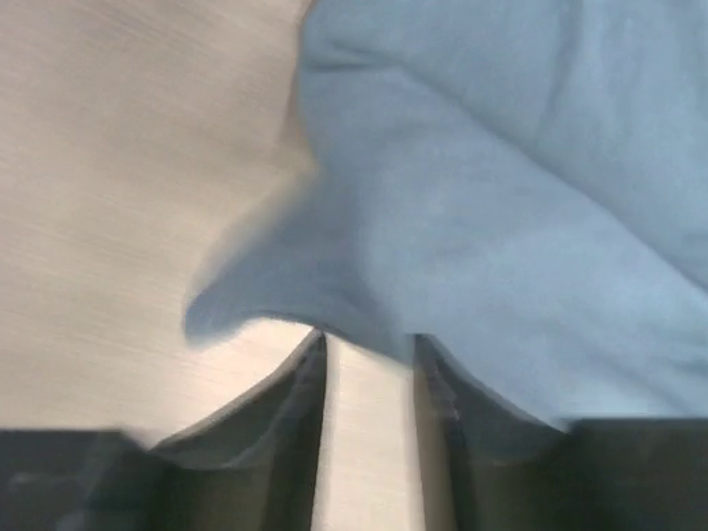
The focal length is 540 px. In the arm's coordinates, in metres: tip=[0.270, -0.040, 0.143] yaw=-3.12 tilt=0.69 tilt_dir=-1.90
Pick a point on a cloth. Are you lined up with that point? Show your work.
Cloth: pixel (565, 134)
Going straight down, the gripper lands at: (305, 252)
Offset right in the picture ≈ 0.143 m
Offset up in the picture ≈ 0.058 m
Picture right, in the arm's axes = (cos(yaw), sin(yaw)) = (cos(-3.12), sin(-3.12)) = (-1.000, -0.022)
Picture up, in the arm's axes = (-sin(yaw), cos(yaw)) = (0.022, -1.000)
Move = offset right · picture right + offset up · picture up = 0.143 · (-1.000, -0.022) + 0.058 · (0.022, -1.000) = (-0.142, -0.061) m
Target = tip + move = (0.270, -0.040) + (-0.142, -0.061) = (0.128, -0.101) m
Distance to move = √((-0.142)² + (-0.061)²) = 0.155 m
Lined up (within 0.02 m)? 0.155 ≥ 0.02, so no
